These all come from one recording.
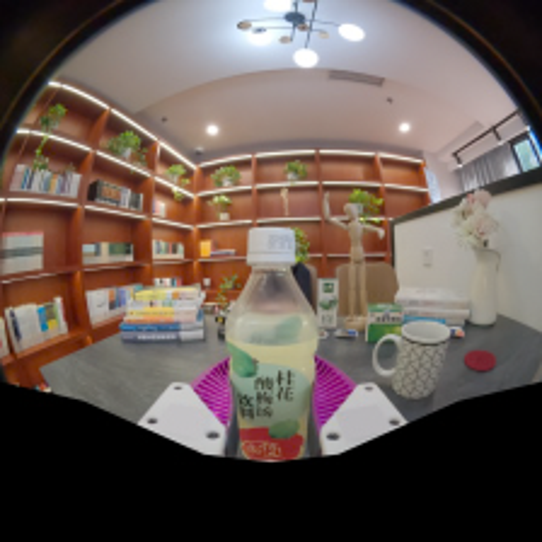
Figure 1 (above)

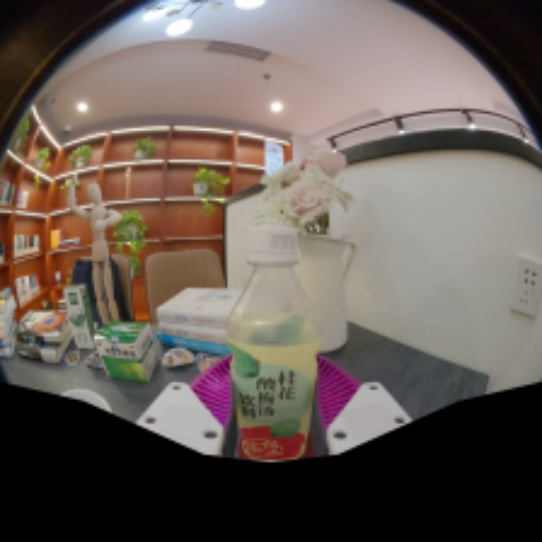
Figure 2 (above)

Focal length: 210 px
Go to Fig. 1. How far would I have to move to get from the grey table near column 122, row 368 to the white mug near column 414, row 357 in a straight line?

Roughly 47.0 cm.

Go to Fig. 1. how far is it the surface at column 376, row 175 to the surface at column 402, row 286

Roughly 175.1 cm.

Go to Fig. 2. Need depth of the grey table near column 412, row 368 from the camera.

Roughly 26.1 cm.

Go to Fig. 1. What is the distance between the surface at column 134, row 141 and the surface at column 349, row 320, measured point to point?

Roughly 204.8 cm.

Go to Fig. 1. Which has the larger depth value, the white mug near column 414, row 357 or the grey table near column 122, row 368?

The grey table.

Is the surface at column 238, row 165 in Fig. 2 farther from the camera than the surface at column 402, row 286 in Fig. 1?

Yes.

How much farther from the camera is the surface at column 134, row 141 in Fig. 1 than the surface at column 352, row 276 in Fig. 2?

81.2 cm.

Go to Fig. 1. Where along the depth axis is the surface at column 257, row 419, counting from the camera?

Roughly 9.9 cm.

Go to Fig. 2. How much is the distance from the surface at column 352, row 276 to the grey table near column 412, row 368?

Roughly 25.9 cm.

